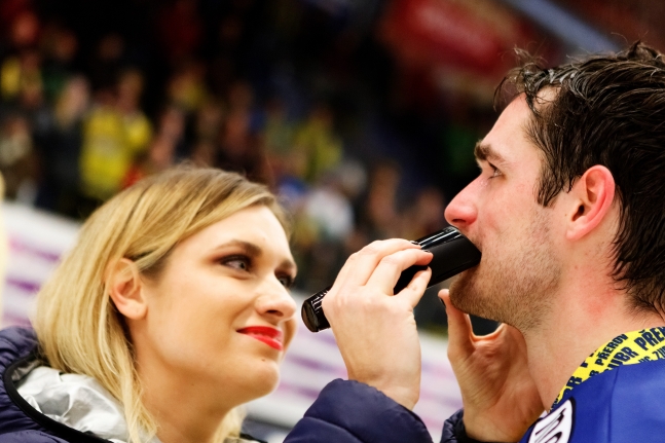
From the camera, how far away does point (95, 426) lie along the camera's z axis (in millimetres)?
1531

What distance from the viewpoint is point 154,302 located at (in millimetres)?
1787

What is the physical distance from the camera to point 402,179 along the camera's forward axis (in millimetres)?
9816

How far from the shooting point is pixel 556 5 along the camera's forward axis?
9.33 metres

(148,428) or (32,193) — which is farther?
(32,193)

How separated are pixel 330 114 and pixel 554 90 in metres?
7.21

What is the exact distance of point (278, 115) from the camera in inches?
310

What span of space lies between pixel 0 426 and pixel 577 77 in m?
1.17

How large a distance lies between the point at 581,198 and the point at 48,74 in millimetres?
5168

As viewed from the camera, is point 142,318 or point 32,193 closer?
point 142,318

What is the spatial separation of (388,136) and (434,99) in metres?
0.93

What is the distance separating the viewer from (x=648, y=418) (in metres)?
1.08

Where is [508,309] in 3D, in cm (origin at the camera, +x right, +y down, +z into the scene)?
(30, 15, 141)

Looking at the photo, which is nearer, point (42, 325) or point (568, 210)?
point (568, 210)

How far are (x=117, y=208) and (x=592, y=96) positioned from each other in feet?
3.59

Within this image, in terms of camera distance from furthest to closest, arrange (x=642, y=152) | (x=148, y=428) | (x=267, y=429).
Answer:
(x=267, y=429), (x=148, y=428), (x=642, y=152)

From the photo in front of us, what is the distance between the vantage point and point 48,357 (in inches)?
69.2

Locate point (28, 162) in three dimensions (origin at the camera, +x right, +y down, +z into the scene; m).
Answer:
(-1.92, -0.37, 5.32)

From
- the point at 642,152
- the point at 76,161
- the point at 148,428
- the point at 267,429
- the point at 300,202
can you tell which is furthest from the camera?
the point at 300,202

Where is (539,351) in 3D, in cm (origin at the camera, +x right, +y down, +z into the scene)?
(35, 22, 140)

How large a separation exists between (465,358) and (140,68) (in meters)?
5.76

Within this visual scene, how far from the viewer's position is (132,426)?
1.59 meters

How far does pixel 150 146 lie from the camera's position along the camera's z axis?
6.15 m
